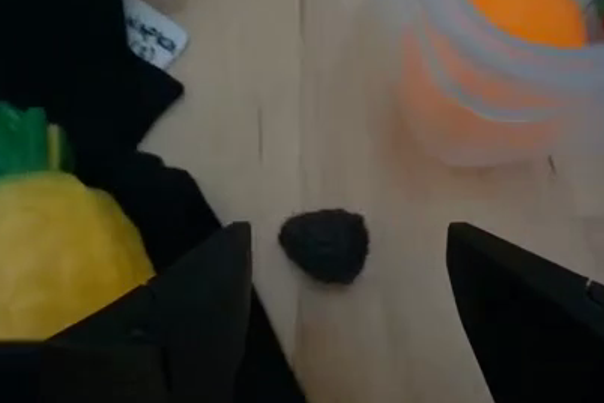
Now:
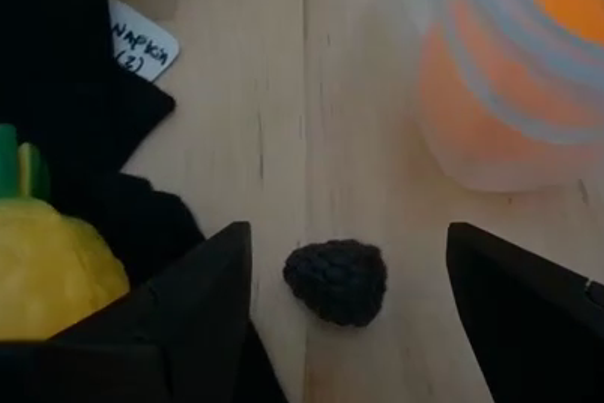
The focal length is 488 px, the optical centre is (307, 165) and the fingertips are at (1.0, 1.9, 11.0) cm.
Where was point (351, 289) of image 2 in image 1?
[338, 252]
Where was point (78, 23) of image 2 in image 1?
[97, 17]
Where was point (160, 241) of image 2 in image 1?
[170, 210]
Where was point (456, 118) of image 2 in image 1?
[431, 101]
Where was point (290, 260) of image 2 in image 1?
[285, 227]
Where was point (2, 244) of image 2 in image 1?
[37, 209]
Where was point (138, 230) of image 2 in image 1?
[152, 201]
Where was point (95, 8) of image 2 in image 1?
[110, 2]
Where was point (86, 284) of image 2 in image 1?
[109, 245]
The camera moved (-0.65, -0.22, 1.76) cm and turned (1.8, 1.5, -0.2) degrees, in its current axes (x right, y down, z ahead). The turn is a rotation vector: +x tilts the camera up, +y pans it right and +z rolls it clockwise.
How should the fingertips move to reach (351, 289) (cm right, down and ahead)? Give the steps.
Same point in image 1: (338, 252)
Lens distortion: small
Corrected for the turn = (338, 252) rotated by (-1.8, -1.5, 0.2) degrees = (325, 268)
Shift in x = 325 − 351 = -26 px
Pixels from centre = 325 − 307 = 18 px
Depth = (focal length × move right − pixels from centre × move ahead) / shift = (488 × (-0.65) − 18 × 1.76) / (-26) = (-317.2 − 31.68) / (-26) = -348.88 / (-26) = 13.4 cm
Right of the camera = (x − centre x) × depth / focal length = (351 − 307) × 13.4 / 488 = 1.2 cm
Down from the camera = (y − centre y) × depth / focal length = (289 − 165) × 13.4 / 488 = 3.4 cm
Offset = (right, down, depth) − fingertips = (1.2, 3.4, 13.4) − (1.0, 1.9, 11.0) = (0.2, 1.5, 2.4) cm
Between the fingers? no
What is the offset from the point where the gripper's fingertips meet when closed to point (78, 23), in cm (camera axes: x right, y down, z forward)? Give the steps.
Same point in image 1: (97, 17)
Lens distortion: small
Corrected for the turn = (97, 17) rotated by (-1.8, -1.5, 0.2) degrees = (84, 31)
Shift in y = 31 − 23 = 8 px, too small to triangulate
Depth ≈ 16.2 cm
Right of the camera = (x − centre x) × depth / focal length = (78 − 307) × 16.2 / 488 = -7.6 cm
Down from the camera = (y − centre y) × depth / focal length = (23 − 165) × 16.2 / 488 = -4.7 cm
Offset = (right, down, depth) − fingertips = (-7.6, -4.7, 16.2) − (1.0, 1.9, 11.0) = (-8.6, -6.6, 5.2) cm
Between the fingers? no
